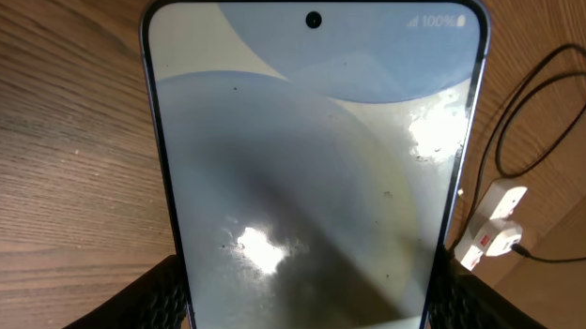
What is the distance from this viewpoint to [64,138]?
18.4 centimetres

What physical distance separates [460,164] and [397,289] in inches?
1.64

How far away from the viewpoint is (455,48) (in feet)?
0.217

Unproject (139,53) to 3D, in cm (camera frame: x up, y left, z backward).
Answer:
(6.5, 8.9, -17.8)

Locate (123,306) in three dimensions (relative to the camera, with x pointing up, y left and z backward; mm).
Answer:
(-31, 37, -67)

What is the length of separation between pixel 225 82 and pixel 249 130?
0.012 metres

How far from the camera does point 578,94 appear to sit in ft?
1.353

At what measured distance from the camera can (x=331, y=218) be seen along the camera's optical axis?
8.3cm

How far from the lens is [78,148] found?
0.190 meters

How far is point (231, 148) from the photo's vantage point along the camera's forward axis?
7.6cm

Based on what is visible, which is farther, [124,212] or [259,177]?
[124,212]

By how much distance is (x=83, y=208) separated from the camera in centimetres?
21.1

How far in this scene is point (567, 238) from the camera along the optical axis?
66.9 cm

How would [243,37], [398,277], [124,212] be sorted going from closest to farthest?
1. [243,37]
2. [398,277]
3. [124,212]

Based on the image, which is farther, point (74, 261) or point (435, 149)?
point (74, 261)

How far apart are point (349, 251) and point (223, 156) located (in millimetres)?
44

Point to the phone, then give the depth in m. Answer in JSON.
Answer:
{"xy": [315, 165], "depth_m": 0.077}

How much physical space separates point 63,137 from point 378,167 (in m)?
0.192
